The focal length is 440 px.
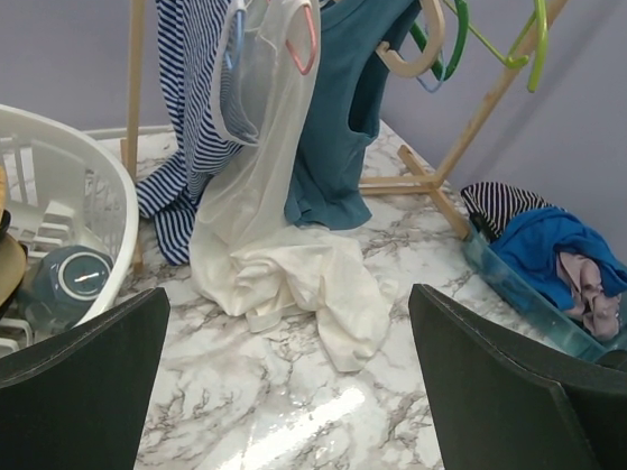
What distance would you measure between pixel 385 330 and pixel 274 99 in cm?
35.2

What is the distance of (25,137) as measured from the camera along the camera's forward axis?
51.2 centimetres

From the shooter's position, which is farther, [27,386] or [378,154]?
[378,154]

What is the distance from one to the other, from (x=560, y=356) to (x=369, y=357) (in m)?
0.53

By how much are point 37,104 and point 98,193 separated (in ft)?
0.96

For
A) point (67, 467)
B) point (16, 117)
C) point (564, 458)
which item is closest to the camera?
point (564, 458)

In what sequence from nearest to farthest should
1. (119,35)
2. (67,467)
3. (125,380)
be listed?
(67,467) → (125,380) → (119,35)

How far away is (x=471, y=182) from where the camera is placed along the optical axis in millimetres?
1012

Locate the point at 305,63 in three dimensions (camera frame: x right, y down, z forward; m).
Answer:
(-0.007, -0.153, 0.393)

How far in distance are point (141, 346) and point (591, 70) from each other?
35.93 inches

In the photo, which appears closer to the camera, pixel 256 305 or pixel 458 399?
pixel 458 399

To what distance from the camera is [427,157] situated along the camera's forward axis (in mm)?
1087

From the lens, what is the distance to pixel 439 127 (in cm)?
104.5

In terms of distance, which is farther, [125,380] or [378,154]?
[378,154]

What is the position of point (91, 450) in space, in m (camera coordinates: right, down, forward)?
(-0.049, 0.048, 0.095)

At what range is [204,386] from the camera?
508 mm

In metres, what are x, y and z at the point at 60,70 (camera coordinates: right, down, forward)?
(-0.394, -0.256, 0.671)

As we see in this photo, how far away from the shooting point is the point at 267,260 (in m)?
0.56

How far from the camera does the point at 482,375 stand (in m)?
0.09

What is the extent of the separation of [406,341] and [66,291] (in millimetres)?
452

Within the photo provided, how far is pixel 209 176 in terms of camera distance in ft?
1.86

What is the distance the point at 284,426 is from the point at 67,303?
272 millimetres

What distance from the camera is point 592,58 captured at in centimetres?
77.8
